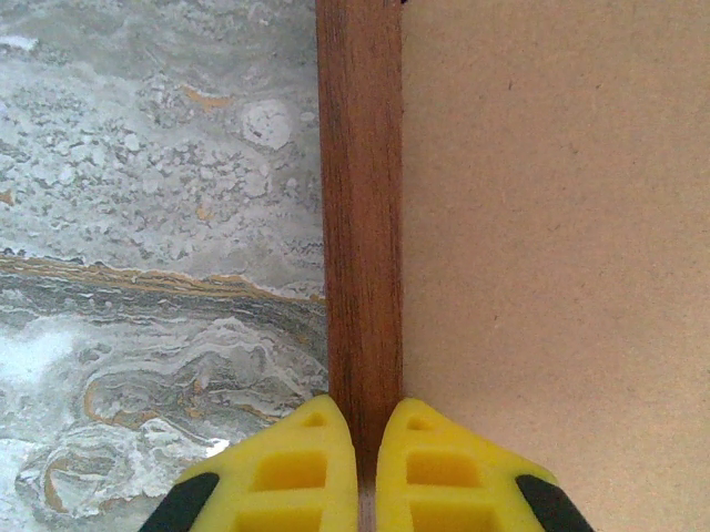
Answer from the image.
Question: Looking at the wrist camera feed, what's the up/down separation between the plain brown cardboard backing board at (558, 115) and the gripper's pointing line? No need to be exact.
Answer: 6 cm up

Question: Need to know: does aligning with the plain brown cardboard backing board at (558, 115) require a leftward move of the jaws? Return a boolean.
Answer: false

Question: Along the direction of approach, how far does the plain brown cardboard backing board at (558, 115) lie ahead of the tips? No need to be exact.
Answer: 3 cm

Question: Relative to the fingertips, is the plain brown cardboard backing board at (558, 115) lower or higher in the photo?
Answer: higher

